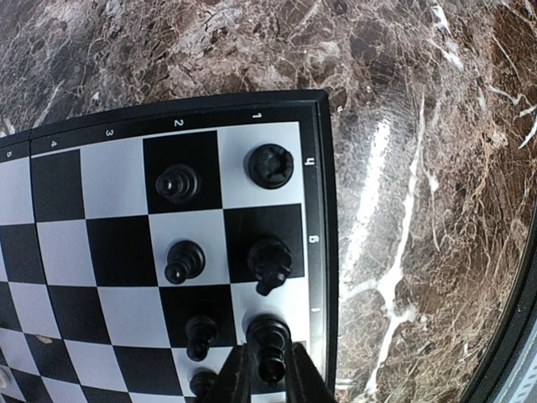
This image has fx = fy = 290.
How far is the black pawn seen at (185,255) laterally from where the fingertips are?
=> left 32 mm
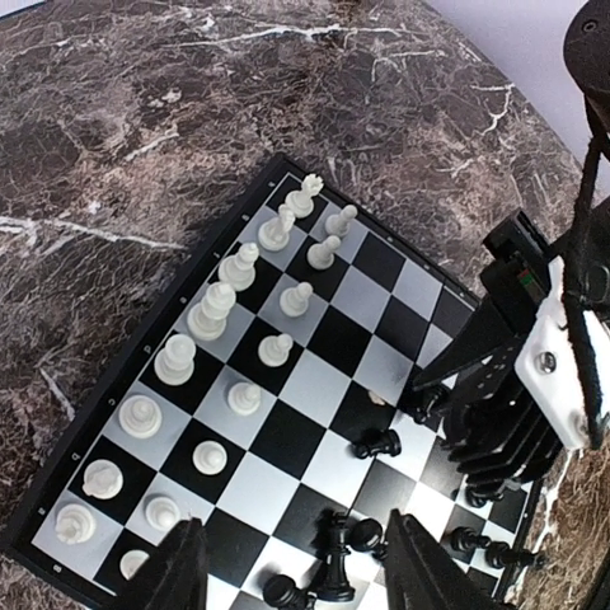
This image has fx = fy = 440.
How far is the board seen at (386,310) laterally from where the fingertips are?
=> right 57 mm
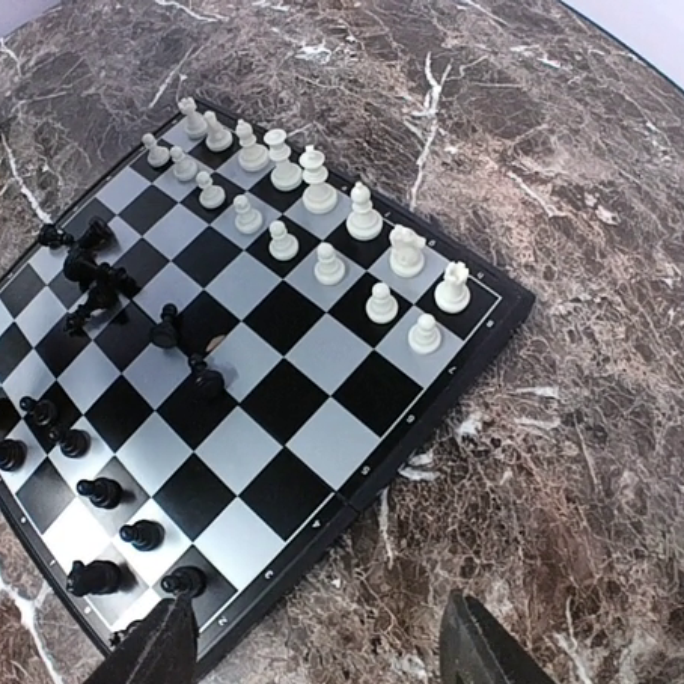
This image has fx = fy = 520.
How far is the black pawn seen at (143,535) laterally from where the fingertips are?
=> left 82 mm
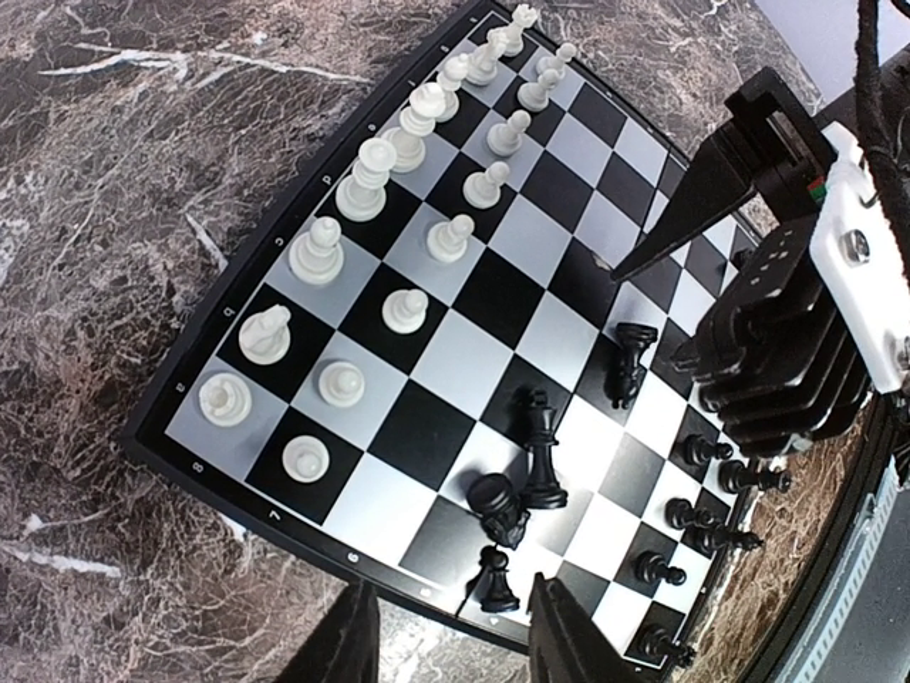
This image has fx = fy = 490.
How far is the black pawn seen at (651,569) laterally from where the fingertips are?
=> right 94 mm
